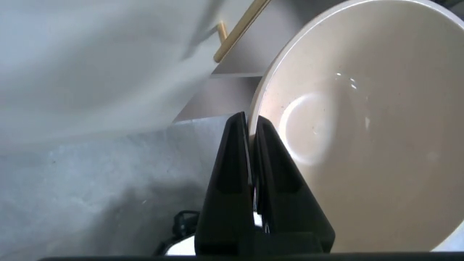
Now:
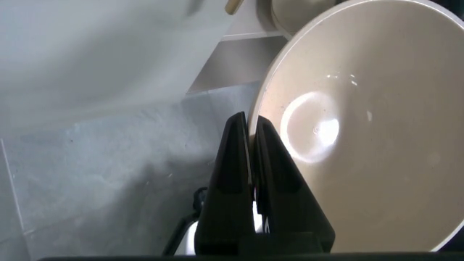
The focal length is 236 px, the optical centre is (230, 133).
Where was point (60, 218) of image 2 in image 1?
[32, 243]
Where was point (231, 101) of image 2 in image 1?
[213, 131]
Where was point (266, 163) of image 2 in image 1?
on the gripper
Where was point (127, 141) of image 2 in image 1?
[111, 165]
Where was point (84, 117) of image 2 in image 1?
[74, 140]
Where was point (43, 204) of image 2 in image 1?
[15, 227]
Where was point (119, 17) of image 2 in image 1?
[129, 61]
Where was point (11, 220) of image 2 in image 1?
out of view
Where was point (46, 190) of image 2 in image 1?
[21, 212]
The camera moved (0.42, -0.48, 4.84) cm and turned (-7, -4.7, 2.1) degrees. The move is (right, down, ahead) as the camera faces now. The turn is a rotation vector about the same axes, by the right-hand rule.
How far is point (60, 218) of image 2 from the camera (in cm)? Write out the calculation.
In image 1: (32, 243)
Lens distortion: small
Corrected for the turn = (32, 243) rotated by (7, 4.7, -2.1) degrees = (74, 210)
Shift in x = 74 - 60 = 14 px
Pixels from centre = 74 - 230 = -156 px
Depth = (focal length × move right - pixels from centre × move ahead) / shift = (236 × 0.42 - (-156) × 4.84) / 14 = (99.12 - (-755.04)) / 14 = 854.16 / 14 = 61.0 cm
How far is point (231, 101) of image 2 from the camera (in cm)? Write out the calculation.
In image 1: (213, 131)
Lens distortion: small
Corrected for the turn = (213, 131) rotated by (7, 4.7, -2.1) degrees = (232, 102)
Shift in x = 232 - 231 = 1 px, too small to triangulate
Depth by eye ≈ 78.3 cm
